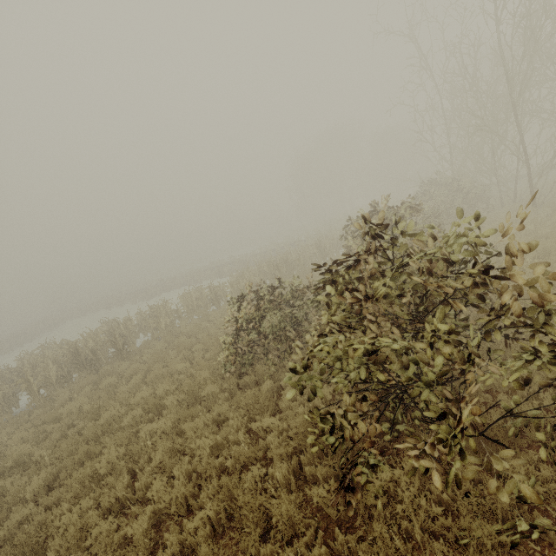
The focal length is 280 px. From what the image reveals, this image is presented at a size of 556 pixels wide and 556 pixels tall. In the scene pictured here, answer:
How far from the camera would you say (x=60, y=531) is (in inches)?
194

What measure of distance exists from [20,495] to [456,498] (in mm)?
8739

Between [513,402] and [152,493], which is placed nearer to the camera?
[513,402]

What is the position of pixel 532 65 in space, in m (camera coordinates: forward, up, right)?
(12.76, 9.75, 11.70)

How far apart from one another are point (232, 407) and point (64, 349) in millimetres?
12841

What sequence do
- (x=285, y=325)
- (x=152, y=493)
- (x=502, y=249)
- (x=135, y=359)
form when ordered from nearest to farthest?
(x=152, y=493), (x=285, y=325), (x=502, y=249), (x=135, y=359)

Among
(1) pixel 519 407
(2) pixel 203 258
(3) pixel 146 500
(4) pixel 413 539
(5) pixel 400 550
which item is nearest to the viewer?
(5) pixel 400 550

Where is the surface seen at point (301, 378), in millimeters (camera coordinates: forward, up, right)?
(3664, -1322, 303)

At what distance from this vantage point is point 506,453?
8.43 feet

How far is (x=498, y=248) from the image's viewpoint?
1070cm

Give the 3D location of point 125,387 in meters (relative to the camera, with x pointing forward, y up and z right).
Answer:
(10.13, -4.01, -5.56)

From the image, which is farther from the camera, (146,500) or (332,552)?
(146,500)

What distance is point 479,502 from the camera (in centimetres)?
324

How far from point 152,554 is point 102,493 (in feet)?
6.95

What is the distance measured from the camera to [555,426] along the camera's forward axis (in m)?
3.54

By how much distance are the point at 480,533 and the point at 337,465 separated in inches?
81.0

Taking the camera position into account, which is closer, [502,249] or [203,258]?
[502,249]

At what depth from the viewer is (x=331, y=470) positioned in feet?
14.5

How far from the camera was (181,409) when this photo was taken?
7.03 meters

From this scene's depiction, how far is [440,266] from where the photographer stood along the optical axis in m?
3.11

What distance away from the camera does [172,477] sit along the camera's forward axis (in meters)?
5.81
